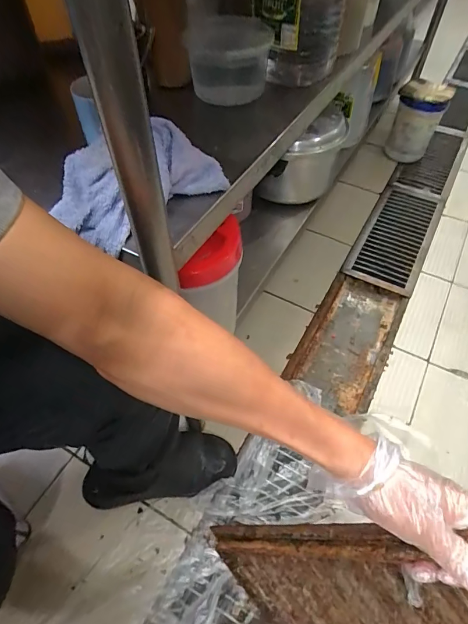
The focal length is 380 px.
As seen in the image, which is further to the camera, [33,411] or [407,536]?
[33,411]

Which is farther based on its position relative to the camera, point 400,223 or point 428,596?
point 400,223

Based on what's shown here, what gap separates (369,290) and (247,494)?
0.685 metres

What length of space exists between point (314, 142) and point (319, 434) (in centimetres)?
74.4

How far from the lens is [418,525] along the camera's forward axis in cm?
31.1

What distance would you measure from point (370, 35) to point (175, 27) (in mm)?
408

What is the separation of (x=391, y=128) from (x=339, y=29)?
2.778 feet

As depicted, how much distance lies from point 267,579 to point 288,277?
0.730 m

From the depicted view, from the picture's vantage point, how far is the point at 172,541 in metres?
0.712

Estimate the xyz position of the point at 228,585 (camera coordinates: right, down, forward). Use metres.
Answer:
(-0.010, 0.486, 0.674)

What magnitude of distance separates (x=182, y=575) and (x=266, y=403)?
0.519m

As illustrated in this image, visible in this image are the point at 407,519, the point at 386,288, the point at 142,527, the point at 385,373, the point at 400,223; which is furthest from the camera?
the point at 400,223

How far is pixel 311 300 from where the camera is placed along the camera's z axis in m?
1.081

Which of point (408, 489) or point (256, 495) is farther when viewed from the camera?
point (256, 495)

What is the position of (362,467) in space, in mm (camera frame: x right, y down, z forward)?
(112, 135, 330)

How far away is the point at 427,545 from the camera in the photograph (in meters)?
0.312

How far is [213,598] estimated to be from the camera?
2.059ft

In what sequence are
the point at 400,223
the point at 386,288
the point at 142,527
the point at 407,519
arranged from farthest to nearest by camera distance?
1. the point at 400,223
2. the point at 386,288
3. the point at 142,527
4. the point at 407,519

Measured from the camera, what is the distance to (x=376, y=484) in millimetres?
322

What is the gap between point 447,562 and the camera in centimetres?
30.8

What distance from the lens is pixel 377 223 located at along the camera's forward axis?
1.304 meters

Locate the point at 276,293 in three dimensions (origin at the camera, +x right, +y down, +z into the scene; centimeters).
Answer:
(12.2, -5.2, 108.1)

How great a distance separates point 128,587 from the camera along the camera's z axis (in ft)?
2.171
